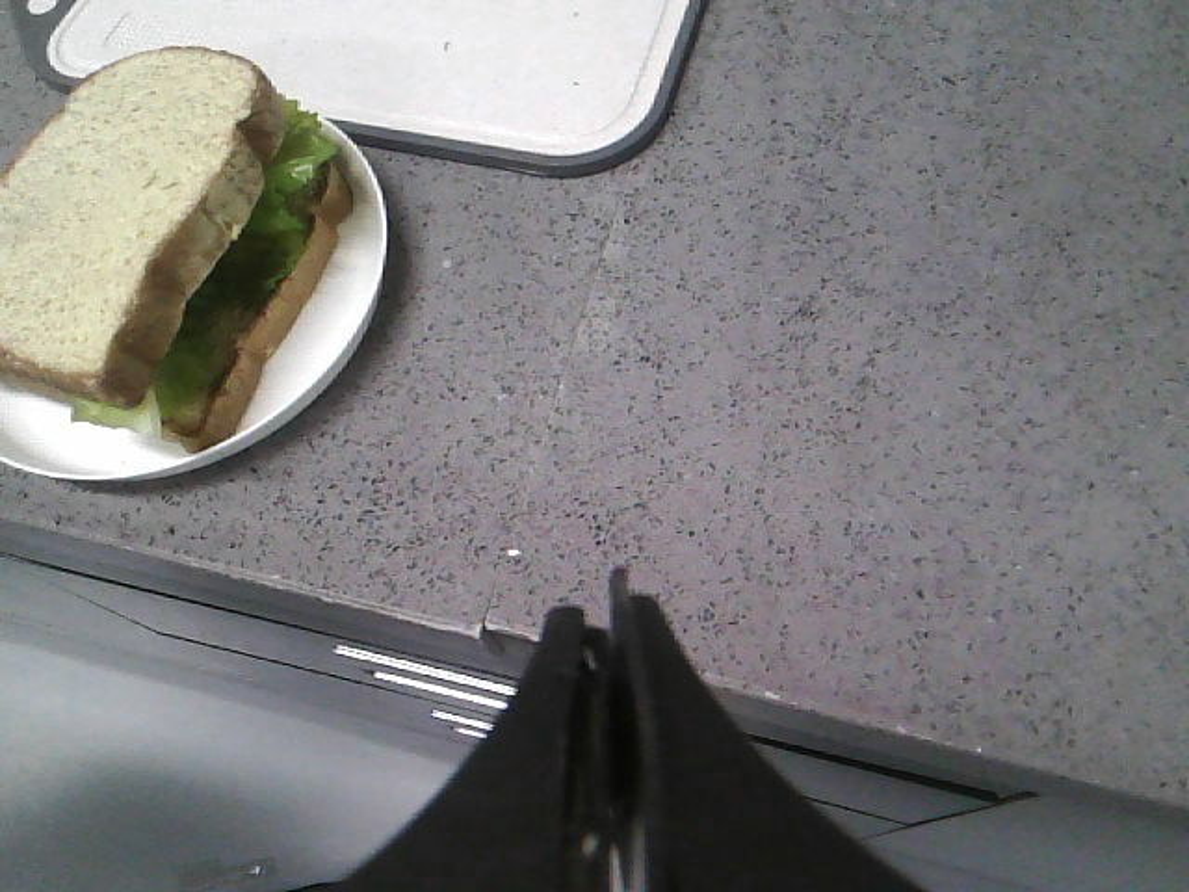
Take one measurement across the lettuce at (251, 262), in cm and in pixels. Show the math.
True size: about 12.9 cm
Edge pixels: (171, 427), (319, 125)
Size in the image = sqrt((319 - 171)^2 + (427 - 125)^2) = 336 px
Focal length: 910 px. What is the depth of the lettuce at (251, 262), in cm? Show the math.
Depth = focal length * true size / size in the image = 910 * 12.9 / 336 = 34.9 cm
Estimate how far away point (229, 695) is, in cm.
122.9
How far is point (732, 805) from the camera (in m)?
0.071
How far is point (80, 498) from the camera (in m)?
0.341
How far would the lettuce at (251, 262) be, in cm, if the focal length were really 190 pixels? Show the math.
Depth = focal length * true size / size in the image = 190 * 12.9 / 336 = 7.3 cm
